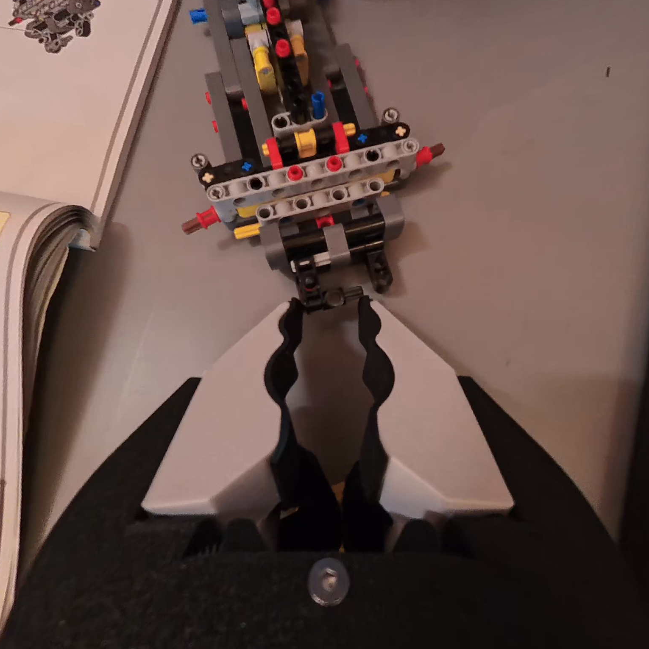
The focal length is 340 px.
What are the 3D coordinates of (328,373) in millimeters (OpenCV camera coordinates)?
(2, 22, 149)

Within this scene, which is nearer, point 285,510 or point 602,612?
point 602,612

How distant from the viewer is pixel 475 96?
172 millimetres

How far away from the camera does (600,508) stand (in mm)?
129

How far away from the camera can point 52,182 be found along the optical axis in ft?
0.570

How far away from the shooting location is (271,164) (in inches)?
5.87

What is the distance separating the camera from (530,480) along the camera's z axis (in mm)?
65

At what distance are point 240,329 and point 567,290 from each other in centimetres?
14.7

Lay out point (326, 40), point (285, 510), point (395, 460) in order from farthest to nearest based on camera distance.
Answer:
1. point (326, 40)
2. point (285, 510)
3. point (395, 460)

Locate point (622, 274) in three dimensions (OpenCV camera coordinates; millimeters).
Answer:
(132, -22, 149)

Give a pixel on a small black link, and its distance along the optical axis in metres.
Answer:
(317,293), 0.134 metres

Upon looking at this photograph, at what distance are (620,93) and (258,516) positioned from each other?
0.238m

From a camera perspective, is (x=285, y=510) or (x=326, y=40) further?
(x=326, y=40)

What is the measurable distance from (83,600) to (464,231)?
17.0cm

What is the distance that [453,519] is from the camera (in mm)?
60

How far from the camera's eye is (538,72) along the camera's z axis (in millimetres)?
173

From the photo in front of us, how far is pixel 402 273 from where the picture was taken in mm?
156

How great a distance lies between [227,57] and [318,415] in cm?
17.2
